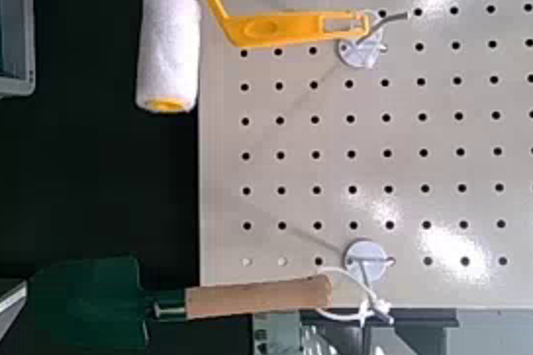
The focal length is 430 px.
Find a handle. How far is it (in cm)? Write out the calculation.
Location: (238, 299)
Endpoints: (187, 303), (330, 290)
Apparent span = √((330 − 187)² + (303 − 290)²) = 144 px
Real span ≈ 8.7 cm
Distance from the camera = focal length × real span ÷ apparent span = 430 × 8.7 ÷ 144 = 26.0 cm
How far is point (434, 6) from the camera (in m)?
0.35
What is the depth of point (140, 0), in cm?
39.5
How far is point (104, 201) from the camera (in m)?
0.39
